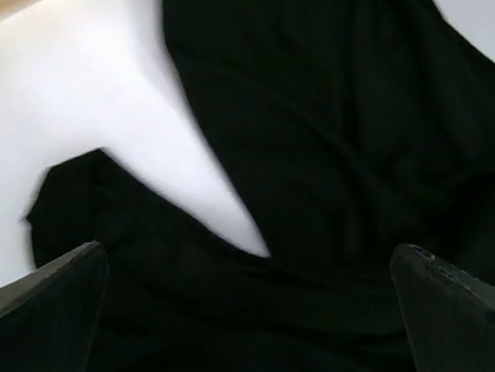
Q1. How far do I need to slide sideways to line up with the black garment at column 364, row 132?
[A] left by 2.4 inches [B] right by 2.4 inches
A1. B

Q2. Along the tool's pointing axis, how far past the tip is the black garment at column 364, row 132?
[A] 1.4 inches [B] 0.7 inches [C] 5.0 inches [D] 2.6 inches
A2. C

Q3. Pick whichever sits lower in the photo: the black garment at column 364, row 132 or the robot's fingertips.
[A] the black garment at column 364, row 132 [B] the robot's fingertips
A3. B

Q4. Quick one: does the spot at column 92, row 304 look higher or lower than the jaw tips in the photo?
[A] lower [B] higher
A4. A

